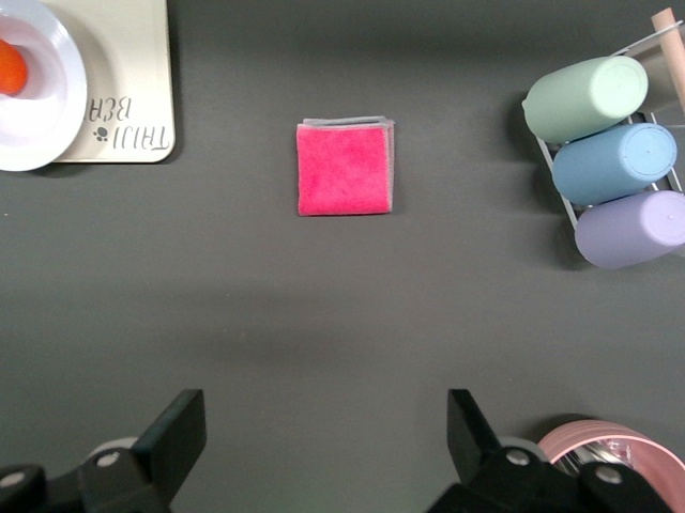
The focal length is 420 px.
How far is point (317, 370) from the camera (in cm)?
59.5
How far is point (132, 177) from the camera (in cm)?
56.7
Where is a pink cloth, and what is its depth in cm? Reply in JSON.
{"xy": [346, 157], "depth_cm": 51.5}
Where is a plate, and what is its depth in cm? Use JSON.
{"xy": [41, 118], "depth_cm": 56.2}
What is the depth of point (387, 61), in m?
0.511
